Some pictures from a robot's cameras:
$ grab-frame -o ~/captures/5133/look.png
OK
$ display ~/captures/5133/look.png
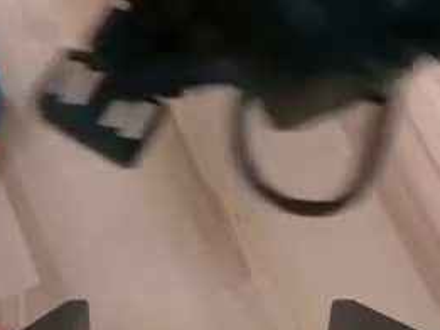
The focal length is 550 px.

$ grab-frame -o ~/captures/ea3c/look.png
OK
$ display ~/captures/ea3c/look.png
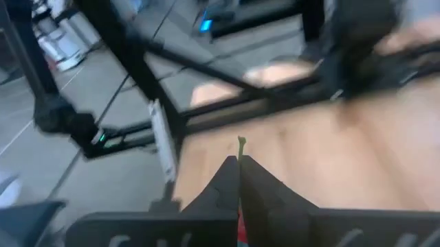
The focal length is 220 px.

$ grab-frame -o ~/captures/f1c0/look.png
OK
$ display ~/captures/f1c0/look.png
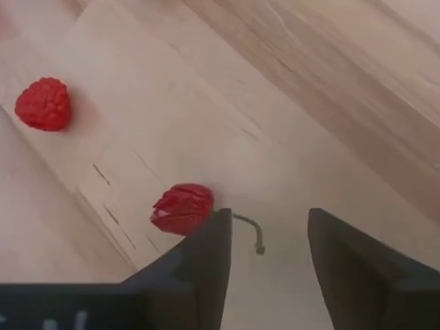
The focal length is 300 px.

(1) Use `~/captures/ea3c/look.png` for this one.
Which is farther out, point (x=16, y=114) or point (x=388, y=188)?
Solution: Point (x=16, y=114).
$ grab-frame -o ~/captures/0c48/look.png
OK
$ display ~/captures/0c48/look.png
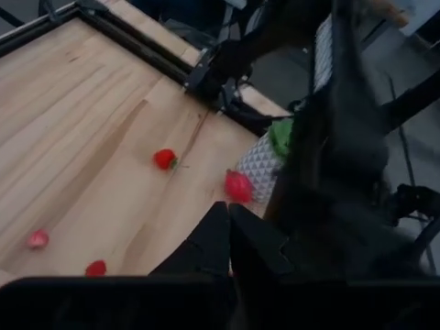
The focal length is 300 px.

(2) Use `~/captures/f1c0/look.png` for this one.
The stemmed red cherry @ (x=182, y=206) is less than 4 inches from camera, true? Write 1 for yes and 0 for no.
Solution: 0
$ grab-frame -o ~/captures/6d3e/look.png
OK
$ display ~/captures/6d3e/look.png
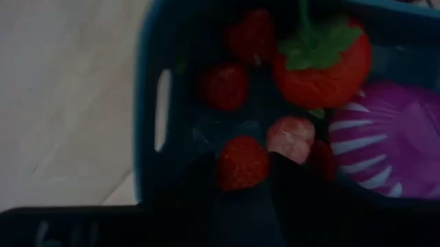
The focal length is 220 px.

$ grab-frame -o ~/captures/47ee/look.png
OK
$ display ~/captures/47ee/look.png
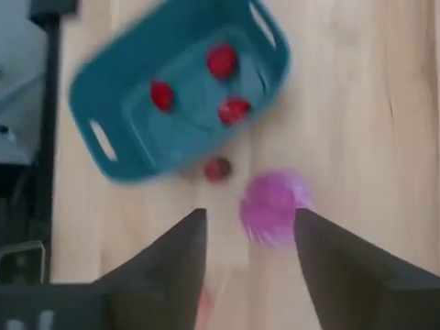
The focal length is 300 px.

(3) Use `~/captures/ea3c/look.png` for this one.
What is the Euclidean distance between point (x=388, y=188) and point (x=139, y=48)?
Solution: 16.0 inches.
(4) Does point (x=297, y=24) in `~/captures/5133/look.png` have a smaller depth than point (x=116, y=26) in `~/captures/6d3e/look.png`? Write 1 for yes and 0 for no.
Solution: 0
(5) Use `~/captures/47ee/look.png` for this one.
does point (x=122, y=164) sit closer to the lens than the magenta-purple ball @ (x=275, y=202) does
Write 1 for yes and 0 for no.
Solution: 0
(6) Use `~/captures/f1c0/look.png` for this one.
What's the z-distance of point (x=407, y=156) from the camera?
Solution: 4.4 inches.
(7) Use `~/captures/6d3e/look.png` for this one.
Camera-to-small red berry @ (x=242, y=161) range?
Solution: 3.9 inches.
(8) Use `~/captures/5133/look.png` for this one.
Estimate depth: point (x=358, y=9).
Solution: 5.6 inches.
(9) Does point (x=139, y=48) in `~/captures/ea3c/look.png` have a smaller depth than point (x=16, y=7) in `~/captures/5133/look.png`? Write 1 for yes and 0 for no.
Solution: 1
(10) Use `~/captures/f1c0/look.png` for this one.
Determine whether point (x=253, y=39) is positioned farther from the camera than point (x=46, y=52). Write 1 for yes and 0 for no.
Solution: 0
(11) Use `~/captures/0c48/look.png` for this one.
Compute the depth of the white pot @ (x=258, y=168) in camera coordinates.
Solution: 23.8 inches.
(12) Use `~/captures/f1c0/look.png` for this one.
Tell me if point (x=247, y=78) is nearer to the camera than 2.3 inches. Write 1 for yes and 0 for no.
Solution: 0
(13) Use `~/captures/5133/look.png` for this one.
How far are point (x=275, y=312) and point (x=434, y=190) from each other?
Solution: 5.9 inches.
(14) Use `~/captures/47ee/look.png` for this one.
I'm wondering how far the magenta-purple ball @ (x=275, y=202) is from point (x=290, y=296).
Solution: 3.4 inches.
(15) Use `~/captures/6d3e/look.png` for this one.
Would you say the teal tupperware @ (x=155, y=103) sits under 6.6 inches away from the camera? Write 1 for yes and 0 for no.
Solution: 1
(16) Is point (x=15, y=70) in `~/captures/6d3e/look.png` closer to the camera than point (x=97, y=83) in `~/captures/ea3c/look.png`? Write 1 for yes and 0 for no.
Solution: 1
